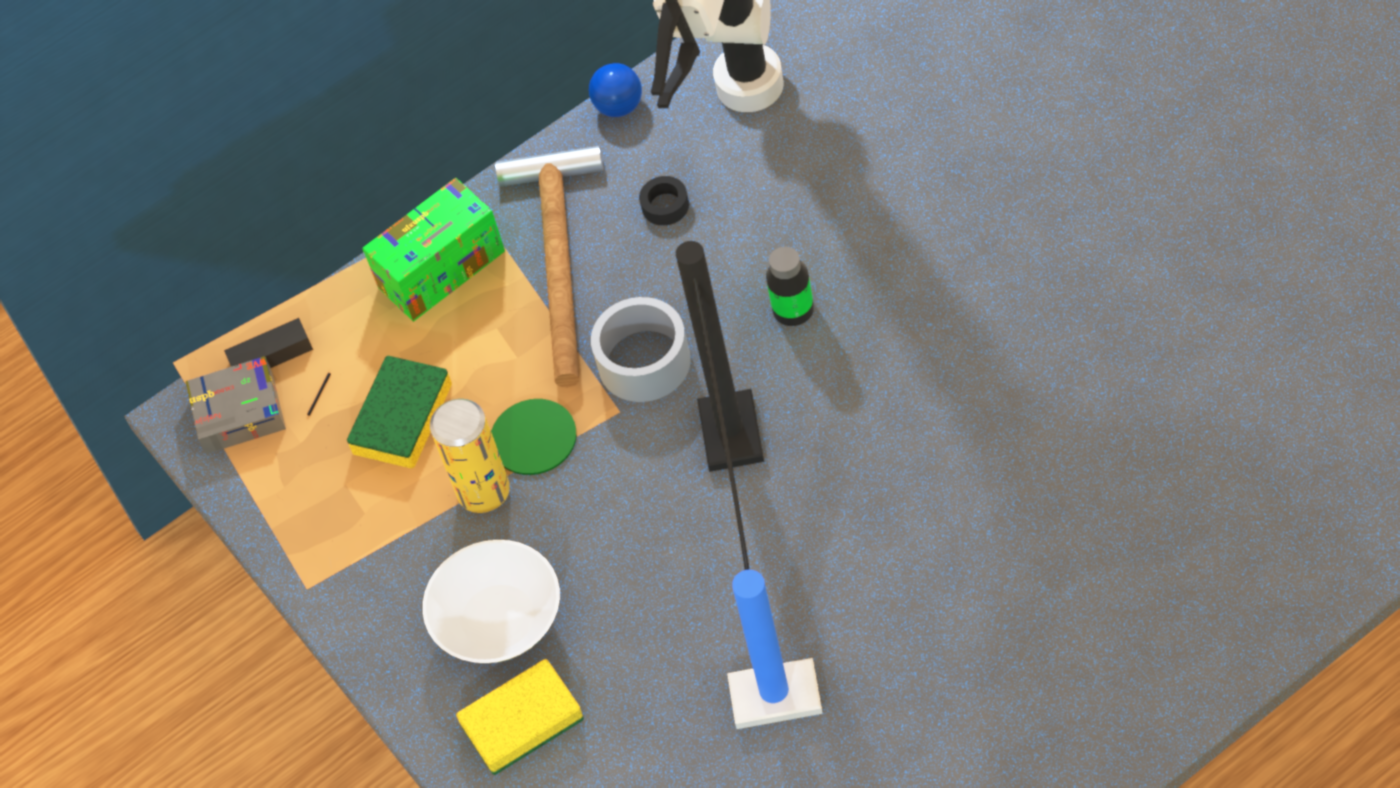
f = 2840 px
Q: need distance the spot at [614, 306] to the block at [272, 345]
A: around 1.2ft
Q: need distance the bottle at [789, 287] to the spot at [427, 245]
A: around 1.2ft
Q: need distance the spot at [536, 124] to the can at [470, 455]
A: around 3.3ft
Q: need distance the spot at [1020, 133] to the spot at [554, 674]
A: around 2.5ft
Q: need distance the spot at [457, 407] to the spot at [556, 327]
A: around 0.7ft
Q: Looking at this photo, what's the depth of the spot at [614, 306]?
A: around 9.3ft
